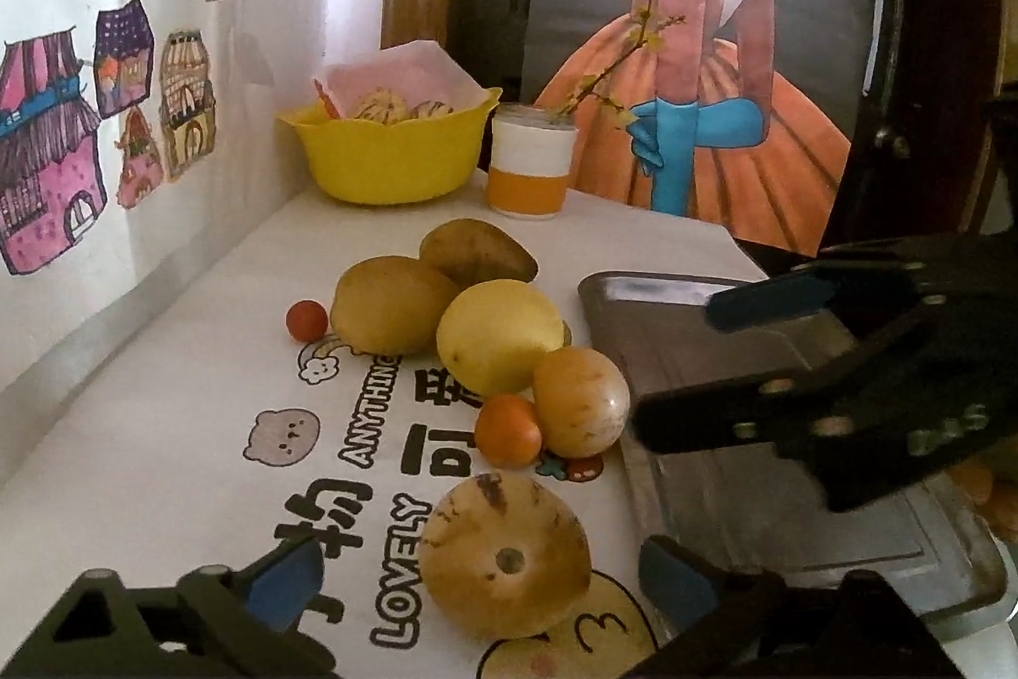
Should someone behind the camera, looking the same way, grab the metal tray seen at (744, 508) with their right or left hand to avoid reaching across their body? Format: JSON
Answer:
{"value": "right"}
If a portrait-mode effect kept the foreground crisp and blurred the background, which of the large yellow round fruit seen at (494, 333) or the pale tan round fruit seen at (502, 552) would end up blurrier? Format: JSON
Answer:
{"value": "the large yellow round fruit"}
